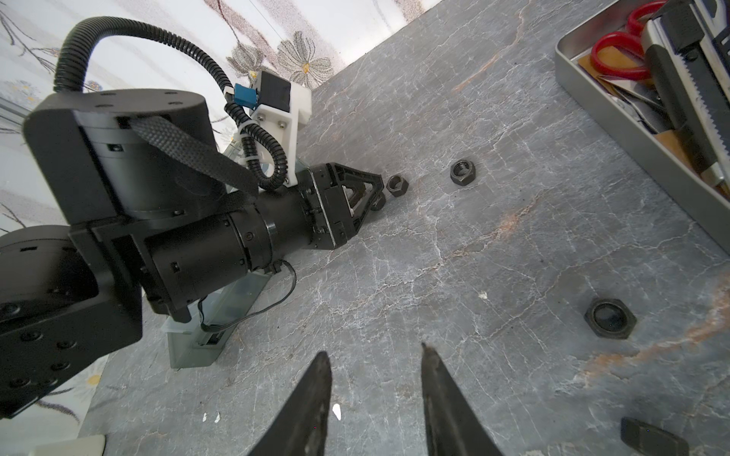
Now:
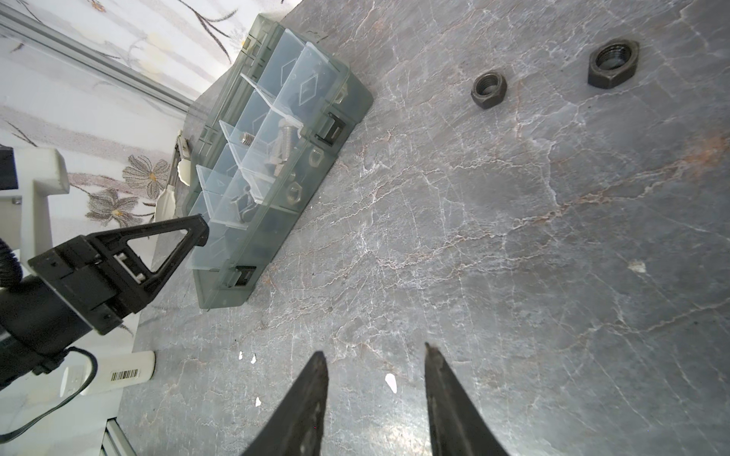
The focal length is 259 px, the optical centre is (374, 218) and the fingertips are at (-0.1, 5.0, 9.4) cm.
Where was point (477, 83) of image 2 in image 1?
[389, 181]
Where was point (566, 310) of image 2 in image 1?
[448, 330]
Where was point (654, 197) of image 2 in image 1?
[488, 251]
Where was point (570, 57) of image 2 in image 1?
[444, 166]
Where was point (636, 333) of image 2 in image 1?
[484, 339]
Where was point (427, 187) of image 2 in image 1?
[365, 250]
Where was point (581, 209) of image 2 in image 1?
[453, 260]
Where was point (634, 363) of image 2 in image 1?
[485, 360]
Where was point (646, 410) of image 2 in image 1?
[492, 391]
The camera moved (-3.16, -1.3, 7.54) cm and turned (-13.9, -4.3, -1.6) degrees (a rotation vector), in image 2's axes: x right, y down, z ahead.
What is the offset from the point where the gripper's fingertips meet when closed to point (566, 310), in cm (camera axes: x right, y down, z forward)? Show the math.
Match in image 1: (448, 330)
Lens distortion: small
Corrected for the turn = (448, 330) rotated by (13.9, 4.3, 1.6) degrees = (461, 265)
Disparity in x = 461 - 566 = -105 px
Pixels from centre = 461 - 374 = 87 px
Depth = (focal length * move right - pixels from centre * move ahead) / disparity = (259 * (-3.16) - 87 * 7.54) / (-105) = (-818.44 - 655.98) / (-105) = -1474.42 / (-105) = 14.0 cm
Right of the camera: about 10.4 cm
Down from the camera: about 4.7 cm
Offset = (right, down, depth) - fingertips = (10.4, 4.7, 14.0) - (-0.1, 5.0, 9.4) = (10.5, -0.3, 4.6) cm
If I closed now, would that point be between the fingertips? no
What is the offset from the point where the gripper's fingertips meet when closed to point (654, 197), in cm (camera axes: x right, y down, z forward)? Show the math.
Match in image 1: (488, 251)
Lens distortion: small
Corrected for the turn = (488, 251) rotated by (13.9, 4.3, 1.6) degrees = (512, 191)
Disparity in x = 512 - 654 = -142 px
Pixels from centre = 512 - 374 = 138 px
Depth = (focal length * move right - pixels from centre * move ahead) / disparity = (259 * (-3.16) - 138 * 7.54) / (-142) = (-818.44 - 1040.52) / (-142) = -1858.96 / (-142) = 13.1 cm
Right of the camera = (x - centre x) * depth / focal length = (654 - 374) * 13.1 / 259 = 14.2 cm
Down from the camera = (y - centre y) * depth / focal length = (197 - 218) * 13.1 / 259 = -1.1 cm
Offset = (right, down, depth) - fingertips = (14.2, -1.1, 13.1) - (-0.1, 5.0, 9.4) = (14.3, -6.1, 3.7) cm
If I closed now, would that point be between the fingertips? no
